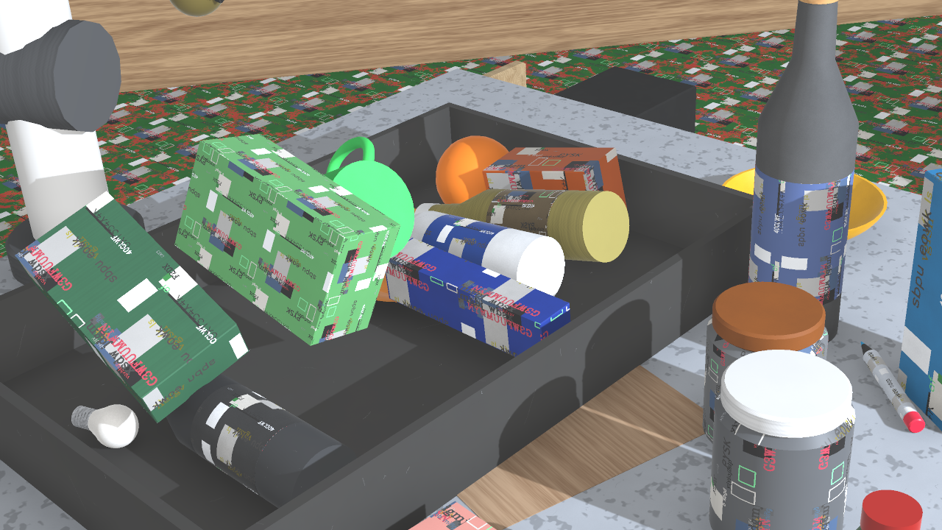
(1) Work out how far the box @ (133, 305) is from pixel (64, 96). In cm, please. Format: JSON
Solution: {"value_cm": 27.6}
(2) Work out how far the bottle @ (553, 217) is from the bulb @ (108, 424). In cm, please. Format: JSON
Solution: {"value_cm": 39.4}
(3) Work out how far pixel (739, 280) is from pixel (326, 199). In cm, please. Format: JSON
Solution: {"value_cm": 38.2}
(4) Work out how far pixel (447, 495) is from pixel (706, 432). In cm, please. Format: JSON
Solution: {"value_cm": 19.9}
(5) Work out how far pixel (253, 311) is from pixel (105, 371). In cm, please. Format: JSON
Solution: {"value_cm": 14.2}
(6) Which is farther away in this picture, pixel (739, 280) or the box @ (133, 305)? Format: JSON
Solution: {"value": "pixel (739, 280)"}
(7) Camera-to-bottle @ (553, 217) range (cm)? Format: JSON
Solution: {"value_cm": 105.3}
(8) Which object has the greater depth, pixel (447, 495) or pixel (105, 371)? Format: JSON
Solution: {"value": "pixel (105, 371)"}
